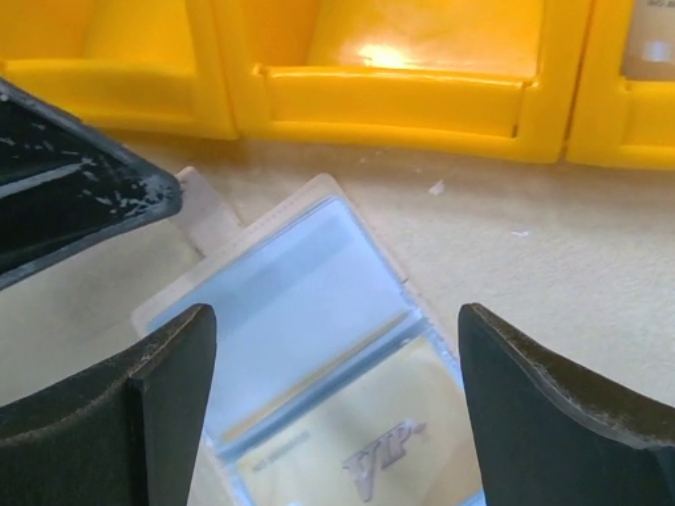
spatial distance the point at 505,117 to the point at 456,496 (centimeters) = 13.2
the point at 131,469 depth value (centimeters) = 9.1
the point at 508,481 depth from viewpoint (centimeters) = 10.7
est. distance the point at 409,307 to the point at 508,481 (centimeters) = 11.6
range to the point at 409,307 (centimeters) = 22.1
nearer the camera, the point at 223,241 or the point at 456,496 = point at 456,496
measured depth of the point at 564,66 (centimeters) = 17.4
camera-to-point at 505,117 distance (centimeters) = 19.2
